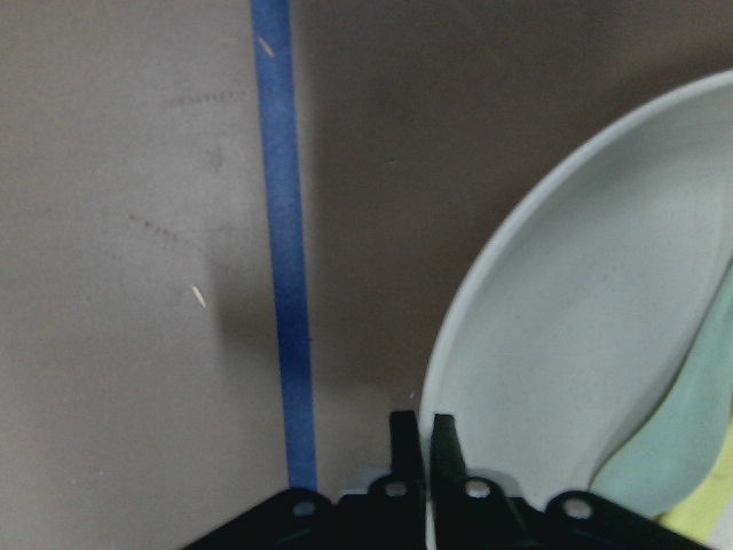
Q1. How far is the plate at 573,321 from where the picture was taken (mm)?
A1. 175 mm

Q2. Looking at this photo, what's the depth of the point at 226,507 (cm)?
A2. 19.9 cm

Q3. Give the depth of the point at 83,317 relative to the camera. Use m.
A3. 0.169 m

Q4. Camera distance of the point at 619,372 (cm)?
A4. 18.3 cm

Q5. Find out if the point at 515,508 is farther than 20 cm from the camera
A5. no

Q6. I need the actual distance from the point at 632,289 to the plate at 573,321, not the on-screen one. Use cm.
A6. 2.2 cm

